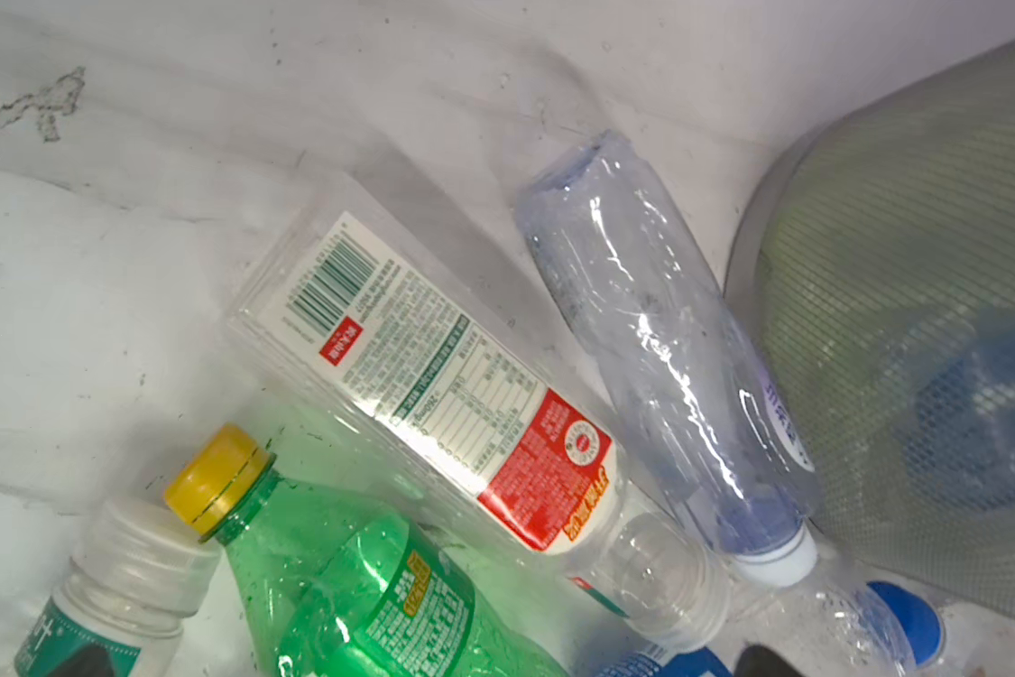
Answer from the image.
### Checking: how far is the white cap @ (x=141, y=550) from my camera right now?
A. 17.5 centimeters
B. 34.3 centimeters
A

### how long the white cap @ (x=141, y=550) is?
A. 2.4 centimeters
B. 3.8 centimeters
B

